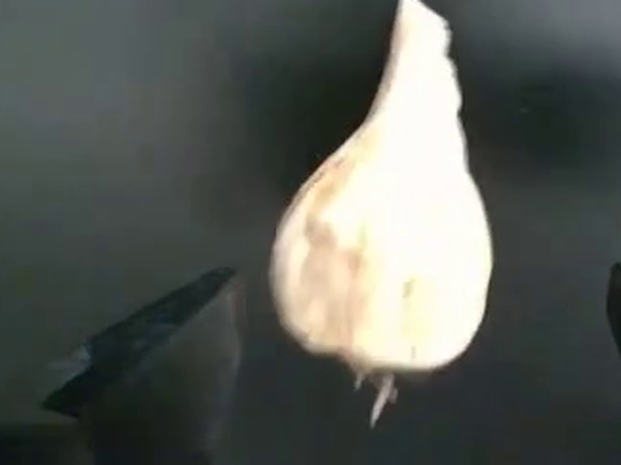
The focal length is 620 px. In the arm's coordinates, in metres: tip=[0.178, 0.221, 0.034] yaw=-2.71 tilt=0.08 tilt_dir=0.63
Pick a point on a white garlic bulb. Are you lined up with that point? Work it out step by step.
White garlic bulb: pixel (387, 252)
Going straight down, the gripper lands at: (438, 284)
Offset right in the image: about -0.009 m
Offset up in the image: about 0.006 m
Image right, in the arm's axes = (cos(yaw), sin(yaw)) = (cos(-2.71), sin(-2.71)) = (-0.908, -0.418)
Image up, in the arm's axes = (-sin(yaw), cos(yaw)) = (0.418, -0.908)
Move = offset right * image right + offset up * image up = -0.009 * (-0.908, -0.418) + 0.006 * (0.418, -0.908) = (0.011, -0.002) m
Goal = tip + move = (0.178, 0.221) + (0.011, -0.002) = (0.189, 0.219) m
Length of the move = sqrt(0.011^2 + (-0.002)^2) = 0.011 m
Lined up (within 0.02 m)? 0.011 < 0.02, so yes
